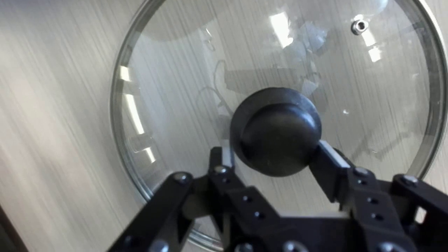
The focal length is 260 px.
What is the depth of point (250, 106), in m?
0.161
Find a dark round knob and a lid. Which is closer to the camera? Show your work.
Dark round knob: at (275, 127), depth ≈ 15.2 cm
Lid: at (354, 51), depth ≈ 18.6 cm
Depths: 15.2 < 18.6
Closer: dark round knob
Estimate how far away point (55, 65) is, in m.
0.208
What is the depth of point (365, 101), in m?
0.194
